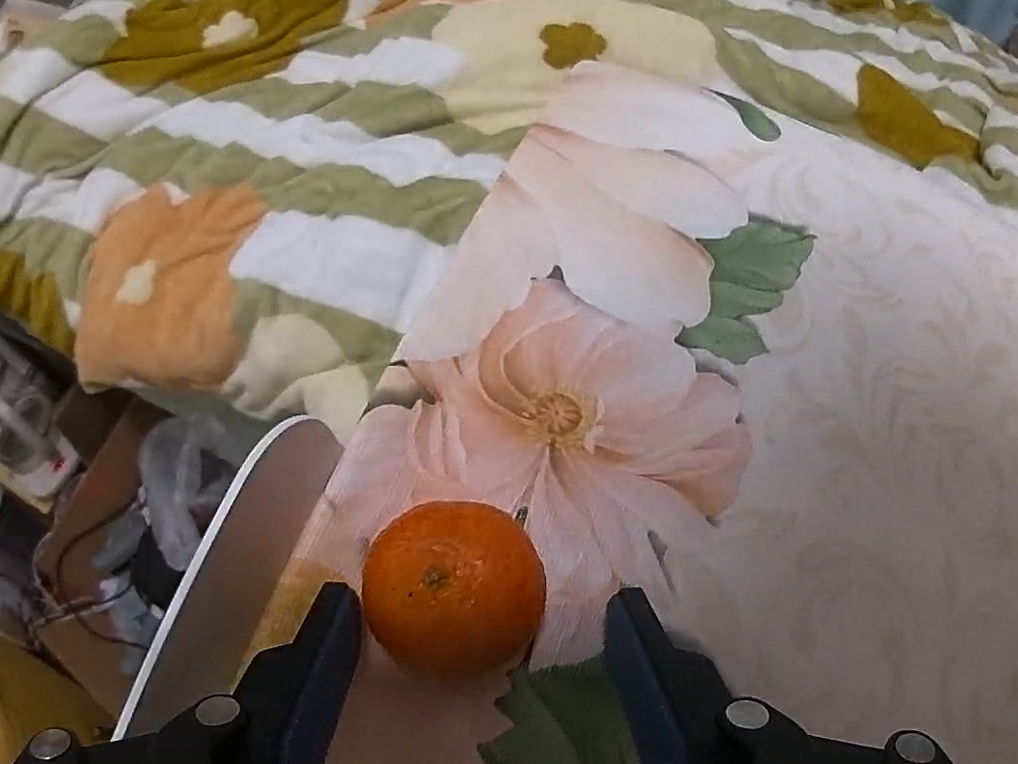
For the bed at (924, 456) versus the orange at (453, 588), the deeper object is the bed.
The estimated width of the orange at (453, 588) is 3.5 cm.
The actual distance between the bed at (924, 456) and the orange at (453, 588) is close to 13.5 cm.
